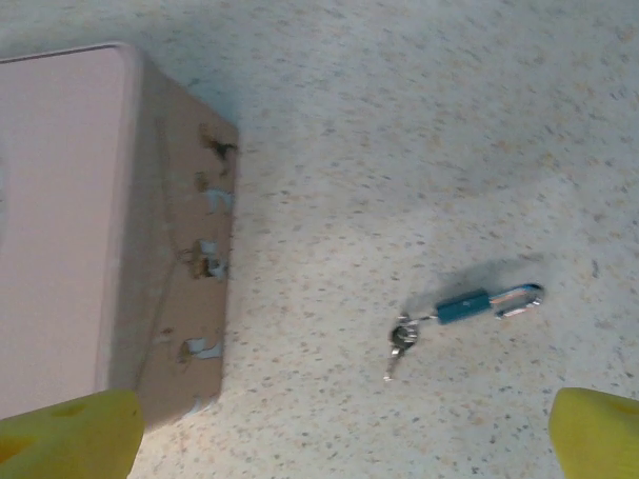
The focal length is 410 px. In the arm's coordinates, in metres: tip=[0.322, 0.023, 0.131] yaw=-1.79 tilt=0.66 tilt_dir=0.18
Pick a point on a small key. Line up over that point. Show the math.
Small key: at (398, 342)
Spot straight below the gripper: (413, 356)
Offset right in the image ≈ -0.008 m
Offset up in the image ≈ 0.007 m
Image right, in the arm's axes = (cos(yaw), sin(yaw)) = (cos(-1.79), sin(-1.79)) = (-0.217, -0.976)
Image up, in the arm's axes = (-sin(yaw), cos(yaw)) = (0.976, -0.217)
Move = offset right * image right + offset up * image up = -0.008 * (-0.217, -0.976) + 0.007 * (0.976, -0.217) = (0.009, 0.006) m
Target = tip + move = (0.322, 0.023) + (0.009, 0.006) = (0.331, 0.029) m
Distance to move = sqrt(0.009^2 + 0.006^2) = 0.011 m
Lined up already (within 0.02 m)? 0.011 < 0.02, so yes
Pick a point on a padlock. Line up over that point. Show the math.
Padlock: at (486, 304)
Spot straight below the gripper: (413, 356)
Offset right in the image ≈ 0.036 m
Offset up in the image ≈ 0.026 m
Image right, in the arm's axes = (cos(yaw), sin(yaw)) = (cos(-1.79), sin(-1.79)) = (-0.217, -0.976)
Image up, in the arm's axes = (-sin(yaw), cos(yaw)) = (0.976, -0.217)
Move = offset right * image right + offset up * image up = 0.036 * (-0.217, -0.976) + 0.026 * (0.976, -0.217) = (0.018, -0.041) m
Target = tip + move = (0.322, 0.023) + (0.018, -0.041) = (0.340, -0.018) m
Distance to move = sqrt(0.018^2 + (-0.041)^2) = 0.045 m
Lined up already (within 0.02 m)? 0.045 >= 0.02, so no
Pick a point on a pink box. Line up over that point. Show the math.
Pink box: at (63, 211)
Spot straight below the gripper: (413, 356)
Offset right in the image ≈ -0.134 m
Offset up in the image ≈ 0.067 m
Image right, in the arm's axes = (cos(yaw), sin(yaw)) = (cos(-1.79), sin(-1.79)) = (-0.217, -0.976)
Image up, in the arm's axes = (-sin(yaw), cos(yaw)) = (0.976, -0.217)
Move = offset right * image right + offset up * image up = -0.134 * (-0.217, -0.976) + 0.067 * (0.976, -0.217) = (0.094, 0.116) m
Target = tip + move = (0.322, 0.023) + (0.094, 0.116) = (0.416, 0.139) m
Distance to move = sqrt(0.094^2 + 0.116^2) = 0.149 m
Lined up already (within 0.02 m)? 0.149 >= 0.02, so no
